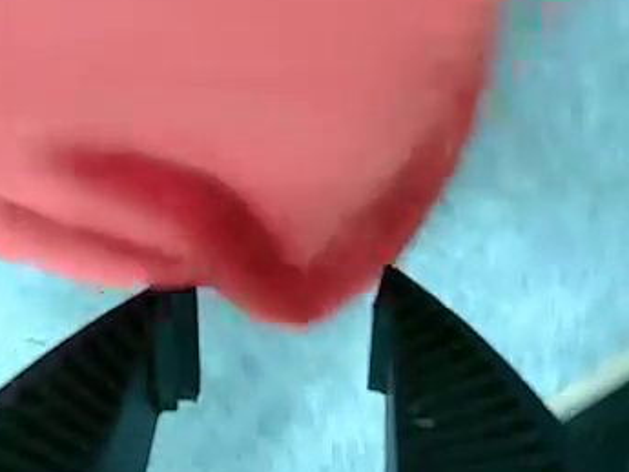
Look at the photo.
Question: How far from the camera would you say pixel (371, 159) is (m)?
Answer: 0.161 meters

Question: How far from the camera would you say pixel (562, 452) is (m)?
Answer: 0.096 meters

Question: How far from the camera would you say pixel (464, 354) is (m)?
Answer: 0.113 meters

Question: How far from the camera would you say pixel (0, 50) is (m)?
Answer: 0.143 meters

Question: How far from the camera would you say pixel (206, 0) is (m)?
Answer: 0.143 meters

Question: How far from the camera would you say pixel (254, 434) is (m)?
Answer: 0.206 meters

